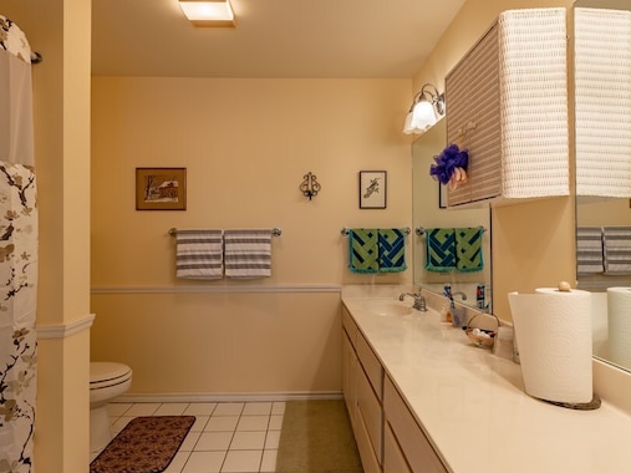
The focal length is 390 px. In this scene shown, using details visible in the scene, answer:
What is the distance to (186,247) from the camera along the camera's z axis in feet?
9.58

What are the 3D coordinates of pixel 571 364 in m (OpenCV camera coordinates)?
(0.70, 0.35, 1.08)

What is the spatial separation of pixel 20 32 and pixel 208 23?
3.46ft

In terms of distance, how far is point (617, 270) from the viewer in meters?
1.11

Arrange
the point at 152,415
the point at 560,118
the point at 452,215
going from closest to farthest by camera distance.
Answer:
the point at 560,118
the point at 452,215
the point at 152,415

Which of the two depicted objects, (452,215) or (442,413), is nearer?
(442,413)

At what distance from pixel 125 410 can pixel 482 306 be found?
2.58 meters

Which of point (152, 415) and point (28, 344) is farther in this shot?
point (152, 415)

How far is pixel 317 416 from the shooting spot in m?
2.75

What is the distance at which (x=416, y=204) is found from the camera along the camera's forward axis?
2996mm

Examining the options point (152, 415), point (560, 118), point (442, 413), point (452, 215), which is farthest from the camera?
point (152, 415)

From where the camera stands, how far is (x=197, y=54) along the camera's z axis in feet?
8.73

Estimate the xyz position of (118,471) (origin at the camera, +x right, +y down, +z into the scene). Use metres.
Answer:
(-1.06, 1.26, 2.12)

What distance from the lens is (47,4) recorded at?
1606 millimetres

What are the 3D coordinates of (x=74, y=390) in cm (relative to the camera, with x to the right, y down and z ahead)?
(-105, 67, 170)

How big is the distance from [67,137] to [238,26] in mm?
1231

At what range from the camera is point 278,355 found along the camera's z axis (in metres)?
3.04

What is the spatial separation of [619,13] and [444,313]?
155 cm

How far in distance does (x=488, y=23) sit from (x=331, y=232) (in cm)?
169

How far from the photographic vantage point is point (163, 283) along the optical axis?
9.88ft

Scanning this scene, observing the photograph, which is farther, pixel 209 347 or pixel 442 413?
pixel 209 347

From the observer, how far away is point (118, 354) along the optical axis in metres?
2.99

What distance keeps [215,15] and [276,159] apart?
3.58ft
